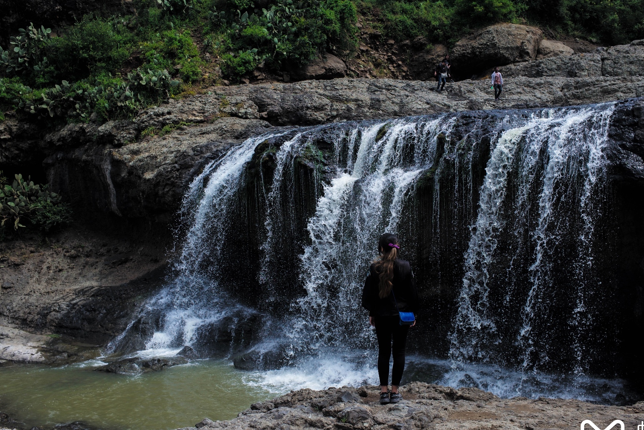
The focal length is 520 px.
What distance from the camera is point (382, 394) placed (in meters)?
5.19

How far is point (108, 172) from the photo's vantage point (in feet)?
44.7

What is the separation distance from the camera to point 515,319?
26.9ft

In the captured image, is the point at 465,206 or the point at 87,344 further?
the point at 87,344

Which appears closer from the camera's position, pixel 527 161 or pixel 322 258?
pixel 527 161

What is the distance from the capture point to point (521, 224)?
820 cm

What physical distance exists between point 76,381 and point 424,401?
19.2 feet

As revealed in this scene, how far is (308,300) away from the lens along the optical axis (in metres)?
9.86

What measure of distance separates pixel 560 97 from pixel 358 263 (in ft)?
28.1

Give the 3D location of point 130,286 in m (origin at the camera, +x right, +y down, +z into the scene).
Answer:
(-4.49, 1.68, 12.34)

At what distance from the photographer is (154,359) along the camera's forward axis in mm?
9040

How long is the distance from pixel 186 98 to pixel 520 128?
9.57 metres

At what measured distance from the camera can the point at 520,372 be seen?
25.4 ft

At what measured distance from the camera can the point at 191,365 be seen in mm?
9015

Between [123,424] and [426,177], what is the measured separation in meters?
5.98

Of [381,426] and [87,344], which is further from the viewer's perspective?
[87,344]

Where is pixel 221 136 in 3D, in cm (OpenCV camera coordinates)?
(-258, -200, 1336)

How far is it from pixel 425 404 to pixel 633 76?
1272cm

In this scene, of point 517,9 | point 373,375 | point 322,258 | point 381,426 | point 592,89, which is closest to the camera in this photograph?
point 381,426

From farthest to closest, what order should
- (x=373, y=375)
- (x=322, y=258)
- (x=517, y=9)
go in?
(x=517, y=9), (x=322, y=258), (x=373, y=375)

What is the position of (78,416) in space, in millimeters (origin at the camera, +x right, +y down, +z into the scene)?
(-3091, 2561, 6746)

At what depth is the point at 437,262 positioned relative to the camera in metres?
9.08

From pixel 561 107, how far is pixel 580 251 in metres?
3.52
